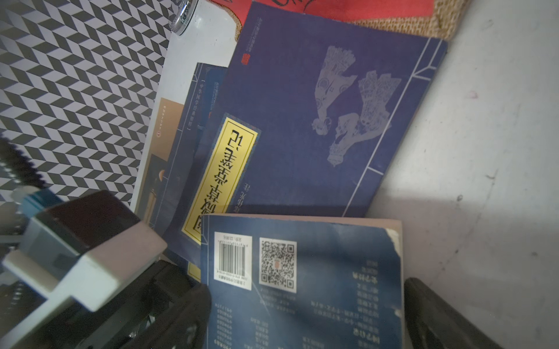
The range offset of the spot at pixel (151, 121) beyond the spot at pixel (493, 144) is 0.421 metres.
A string stretched from the spot at pixel (83, 126) to the spot at pixel (187, 332) would measure 0.648 metres.
Measured from the camera, the closer of the spot at pixel (357, 35) and the spot at pixel (455, 156) is the spot at pixel (455, 156).
